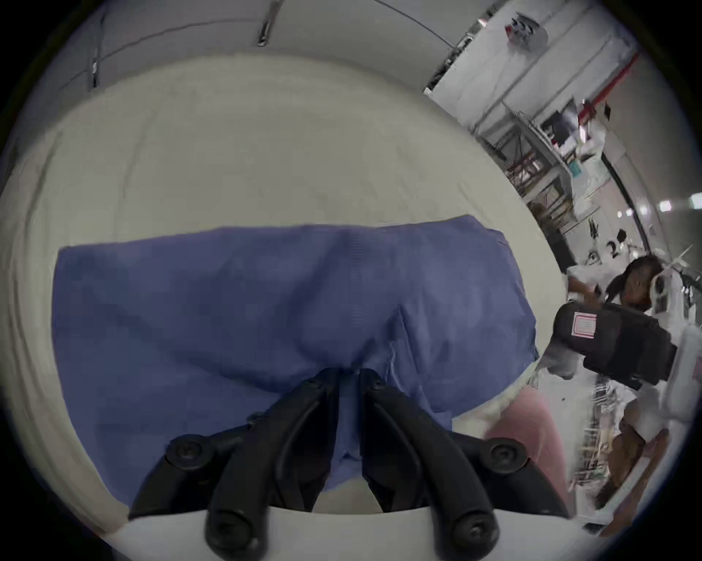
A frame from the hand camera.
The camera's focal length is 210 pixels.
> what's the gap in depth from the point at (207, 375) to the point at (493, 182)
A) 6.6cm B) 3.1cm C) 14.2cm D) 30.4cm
D)
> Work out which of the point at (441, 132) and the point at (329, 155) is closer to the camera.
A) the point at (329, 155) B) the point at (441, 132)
A)
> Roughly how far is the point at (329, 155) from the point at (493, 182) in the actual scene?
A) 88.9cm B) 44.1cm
B)
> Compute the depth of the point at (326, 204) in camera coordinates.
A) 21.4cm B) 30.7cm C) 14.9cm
C)
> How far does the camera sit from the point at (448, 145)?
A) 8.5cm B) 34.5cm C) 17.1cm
B)
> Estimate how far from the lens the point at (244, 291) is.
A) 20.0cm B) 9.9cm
B)
